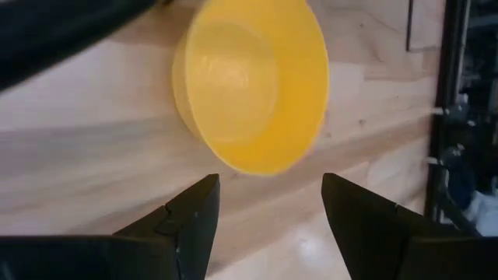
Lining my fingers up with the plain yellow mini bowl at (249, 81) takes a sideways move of 1 cm left.
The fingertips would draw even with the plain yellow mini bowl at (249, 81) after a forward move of 10 cm.
